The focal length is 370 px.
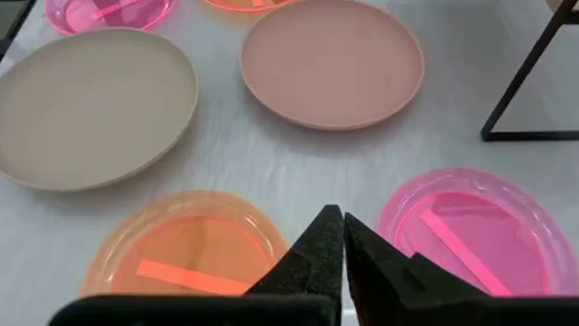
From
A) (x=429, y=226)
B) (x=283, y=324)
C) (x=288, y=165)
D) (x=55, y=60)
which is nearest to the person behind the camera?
(x=283, y=324)

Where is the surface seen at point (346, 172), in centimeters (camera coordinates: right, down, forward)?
(5.2, 0.9, 34.0)

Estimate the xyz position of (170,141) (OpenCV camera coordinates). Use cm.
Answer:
(-10.2, -1.8, 32.3)

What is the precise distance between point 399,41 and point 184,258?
1.029ft

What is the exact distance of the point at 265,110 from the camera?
380mm

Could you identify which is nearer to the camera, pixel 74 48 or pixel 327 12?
pixel 74 48

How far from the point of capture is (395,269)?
0.221 feet

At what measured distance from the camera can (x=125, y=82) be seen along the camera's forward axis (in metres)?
0.387

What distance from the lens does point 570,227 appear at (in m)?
0.308

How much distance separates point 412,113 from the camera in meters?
0.376

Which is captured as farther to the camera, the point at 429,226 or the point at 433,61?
the point at 433,61

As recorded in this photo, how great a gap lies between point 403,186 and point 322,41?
196 millimetres

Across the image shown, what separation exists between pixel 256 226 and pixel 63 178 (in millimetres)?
172

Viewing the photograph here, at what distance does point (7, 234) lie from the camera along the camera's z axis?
1.022ft

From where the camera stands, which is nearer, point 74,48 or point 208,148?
point 208,148

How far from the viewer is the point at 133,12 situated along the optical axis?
1.516 feet

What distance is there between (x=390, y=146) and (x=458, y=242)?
10.6cm

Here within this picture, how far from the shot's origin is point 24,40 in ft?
1.430

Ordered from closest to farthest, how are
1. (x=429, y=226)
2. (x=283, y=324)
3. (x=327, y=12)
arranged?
1. (x=283, y=324)
2. (x=429, y=226)
3. (x=327, y=12)

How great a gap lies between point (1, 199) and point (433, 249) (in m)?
0.370

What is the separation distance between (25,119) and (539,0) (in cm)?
61.5

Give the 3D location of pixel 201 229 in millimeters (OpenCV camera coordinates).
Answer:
(-72, 54, 311)

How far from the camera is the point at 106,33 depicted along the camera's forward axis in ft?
1.301
